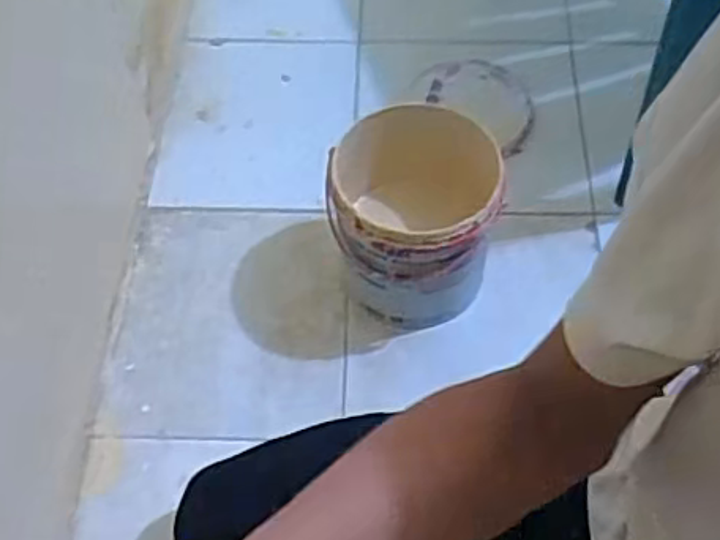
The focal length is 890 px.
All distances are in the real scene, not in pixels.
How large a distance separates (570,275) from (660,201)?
2.323 feet

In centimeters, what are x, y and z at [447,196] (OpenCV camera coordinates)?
(10.3, -8.7, 105.3)

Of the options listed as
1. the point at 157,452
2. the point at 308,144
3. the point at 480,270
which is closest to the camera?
the point at 157,452

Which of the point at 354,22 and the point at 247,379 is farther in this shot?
the point at 354,22

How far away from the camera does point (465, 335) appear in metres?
1.007

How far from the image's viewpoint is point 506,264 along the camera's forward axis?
1.026 m

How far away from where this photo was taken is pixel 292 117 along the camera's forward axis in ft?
3.906

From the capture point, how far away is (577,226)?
3.519ft

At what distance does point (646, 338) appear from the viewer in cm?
34.3

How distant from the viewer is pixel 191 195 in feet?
3.574

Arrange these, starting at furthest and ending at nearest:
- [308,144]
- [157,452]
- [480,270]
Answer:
[308,144], [480,270], [157,452]

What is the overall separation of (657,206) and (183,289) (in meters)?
0.771

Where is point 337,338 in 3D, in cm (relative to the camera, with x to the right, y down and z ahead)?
(-2.6, 7.7, 100.1)

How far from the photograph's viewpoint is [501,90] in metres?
1.174

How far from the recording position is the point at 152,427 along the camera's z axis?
937 mm

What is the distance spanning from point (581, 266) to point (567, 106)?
24.7 centimetres

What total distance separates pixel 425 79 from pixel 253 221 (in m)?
0.321

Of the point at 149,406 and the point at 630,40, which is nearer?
the point at 149,406

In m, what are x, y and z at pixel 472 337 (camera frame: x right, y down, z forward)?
(0.127, 0.076, 1.009)

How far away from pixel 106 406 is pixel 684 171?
76.9 centimetres

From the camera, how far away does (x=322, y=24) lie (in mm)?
1245

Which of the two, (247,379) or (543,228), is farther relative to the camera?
(543,228)

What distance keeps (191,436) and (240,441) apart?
51 millimetres
